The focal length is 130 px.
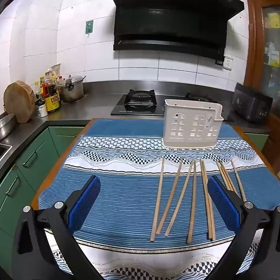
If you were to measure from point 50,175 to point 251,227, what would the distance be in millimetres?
438

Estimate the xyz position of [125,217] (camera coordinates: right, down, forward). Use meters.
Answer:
(-0.032, 0.154, 0.231)

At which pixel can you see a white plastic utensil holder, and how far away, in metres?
[192, 127], 0.375 metres

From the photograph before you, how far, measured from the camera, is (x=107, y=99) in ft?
3.13

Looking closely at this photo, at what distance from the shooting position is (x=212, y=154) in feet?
1.25

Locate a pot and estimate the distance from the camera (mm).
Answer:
[72,88], 854 mm

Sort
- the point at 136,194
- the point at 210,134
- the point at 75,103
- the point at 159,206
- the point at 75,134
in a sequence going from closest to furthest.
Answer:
the point at 159,206 < the point at 136,194 < the point at 210,134 < the point at 75,134 < the point at 75,103

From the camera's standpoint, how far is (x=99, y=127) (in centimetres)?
55.8

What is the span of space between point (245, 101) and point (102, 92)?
3.734ft

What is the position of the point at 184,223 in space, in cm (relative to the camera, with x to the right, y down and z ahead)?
(8.2, 16.5, 21.3)

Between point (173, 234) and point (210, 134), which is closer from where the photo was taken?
point (173, 234)

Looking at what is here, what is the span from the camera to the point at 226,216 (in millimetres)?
65

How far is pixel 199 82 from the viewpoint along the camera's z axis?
995mm

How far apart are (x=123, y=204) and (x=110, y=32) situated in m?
1.17

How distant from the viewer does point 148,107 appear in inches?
31.15

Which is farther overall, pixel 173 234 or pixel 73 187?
pixel 73 187

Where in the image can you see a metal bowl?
(2, 127)

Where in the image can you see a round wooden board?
(19, 101)

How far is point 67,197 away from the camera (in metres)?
0.26

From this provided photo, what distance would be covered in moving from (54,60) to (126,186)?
1.31 meters

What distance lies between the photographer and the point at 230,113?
78.9cm
